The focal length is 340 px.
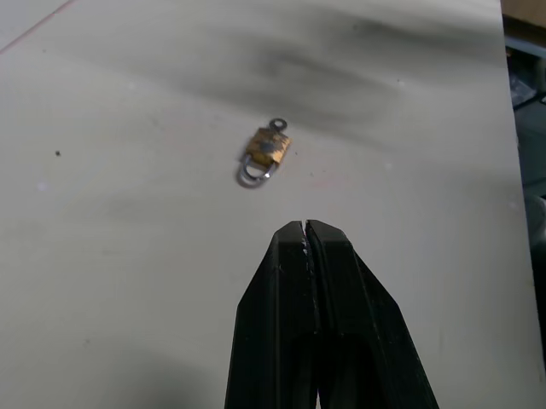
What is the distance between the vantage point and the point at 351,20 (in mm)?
318

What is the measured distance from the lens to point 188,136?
0.214m

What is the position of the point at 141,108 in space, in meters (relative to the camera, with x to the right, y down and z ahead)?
(-0.087, -0.065, 0.221)

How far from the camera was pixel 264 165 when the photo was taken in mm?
208

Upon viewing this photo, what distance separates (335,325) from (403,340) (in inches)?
0.50

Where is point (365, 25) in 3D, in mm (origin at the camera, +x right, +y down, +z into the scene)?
(88, -174, 317)

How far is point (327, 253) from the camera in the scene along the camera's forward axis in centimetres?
7.3

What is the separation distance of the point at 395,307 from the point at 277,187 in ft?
0.462

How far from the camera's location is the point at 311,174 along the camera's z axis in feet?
0.689

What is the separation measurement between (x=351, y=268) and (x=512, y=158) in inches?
9.74

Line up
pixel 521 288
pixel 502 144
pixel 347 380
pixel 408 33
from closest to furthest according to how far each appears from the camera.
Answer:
1. pixel 347 380
2. pixel 521 288
3. pixel 502 144
4. pixel 408 33

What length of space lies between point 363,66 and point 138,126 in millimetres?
188

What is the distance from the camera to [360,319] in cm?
6.1

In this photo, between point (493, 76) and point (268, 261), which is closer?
point (268, 261)

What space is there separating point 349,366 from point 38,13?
1.138 ft

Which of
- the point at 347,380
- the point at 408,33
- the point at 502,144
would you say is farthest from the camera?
the point at 408,33

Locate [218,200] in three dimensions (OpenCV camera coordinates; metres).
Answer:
(-0.031, -0.003, 0.191)

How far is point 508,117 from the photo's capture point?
0.902 feet

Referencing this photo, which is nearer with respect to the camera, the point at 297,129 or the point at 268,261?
the point at 268,261

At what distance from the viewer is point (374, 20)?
32.5 cm

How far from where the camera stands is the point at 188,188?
7.59 inches

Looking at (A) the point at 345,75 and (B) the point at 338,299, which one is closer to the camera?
(B) the point at 338,299

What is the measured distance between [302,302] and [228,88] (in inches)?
8.26
